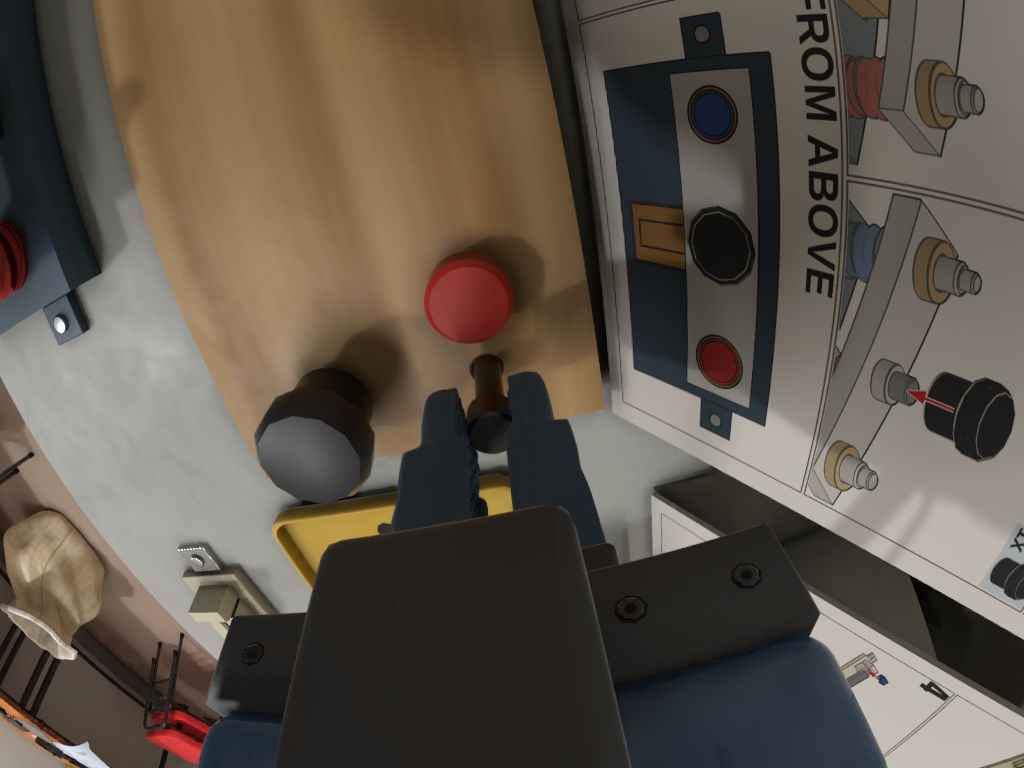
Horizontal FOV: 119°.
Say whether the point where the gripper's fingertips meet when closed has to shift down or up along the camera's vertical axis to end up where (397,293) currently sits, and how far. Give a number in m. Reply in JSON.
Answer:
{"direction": "up", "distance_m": 0.043}

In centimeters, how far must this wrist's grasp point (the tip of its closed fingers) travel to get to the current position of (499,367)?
3.0

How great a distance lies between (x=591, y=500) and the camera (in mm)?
97

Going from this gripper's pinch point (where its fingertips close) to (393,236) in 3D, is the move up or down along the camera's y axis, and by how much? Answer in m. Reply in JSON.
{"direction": "up", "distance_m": 0.061}

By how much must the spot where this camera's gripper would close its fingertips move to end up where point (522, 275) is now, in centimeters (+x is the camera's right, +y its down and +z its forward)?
(1.0, -4.9, 1.3)

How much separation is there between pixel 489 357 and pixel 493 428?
0.044 metres

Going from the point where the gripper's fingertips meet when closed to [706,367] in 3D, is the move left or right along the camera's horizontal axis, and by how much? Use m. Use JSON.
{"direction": "right", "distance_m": 0.073}

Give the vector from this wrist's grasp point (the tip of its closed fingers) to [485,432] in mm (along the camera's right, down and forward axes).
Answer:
(-1, 4, -9)

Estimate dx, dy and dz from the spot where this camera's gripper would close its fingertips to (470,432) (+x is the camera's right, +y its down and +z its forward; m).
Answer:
(-0.006, 0.004, -0.010)

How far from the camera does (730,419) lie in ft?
0.519

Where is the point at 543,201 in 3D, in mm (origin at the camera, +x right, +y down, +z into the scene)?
(11, -62, 158)

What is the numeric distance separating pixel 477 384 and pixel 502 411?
27 millimetres

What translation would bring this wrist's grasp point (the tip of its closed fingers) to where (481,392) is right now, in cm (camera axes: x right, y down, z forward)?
(-0.4, -0.8, 0.6)

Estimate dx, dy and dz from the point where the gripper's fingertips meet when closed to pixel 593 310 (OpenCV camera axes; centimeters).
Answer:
(4.0, -4.1, 4.1)

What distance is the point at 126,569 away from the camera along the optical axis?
1430 millimetres

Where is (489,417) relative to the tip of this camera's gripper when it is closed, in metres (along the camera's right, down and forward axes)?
(0.000, -0.001, -0.012)

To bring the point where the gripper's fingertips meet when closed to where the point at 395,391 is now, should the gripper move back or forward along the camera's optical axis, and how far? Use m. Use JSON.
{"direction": "forward", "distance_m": 0.031}

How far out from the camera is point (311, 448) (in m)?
0.152

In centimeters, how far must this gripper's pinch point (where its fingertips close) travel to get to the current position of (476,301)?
3.8
